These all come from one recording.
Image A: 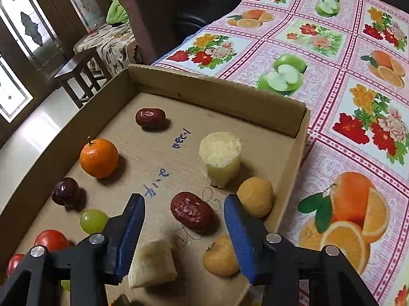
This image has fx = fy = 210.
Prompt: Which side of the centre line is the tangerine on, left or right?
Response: Left.

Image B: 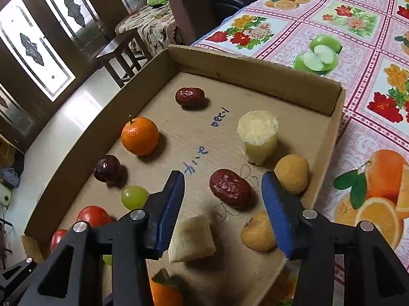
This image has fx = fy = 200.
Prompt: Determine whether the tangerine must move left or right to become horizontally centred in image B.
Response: Right.

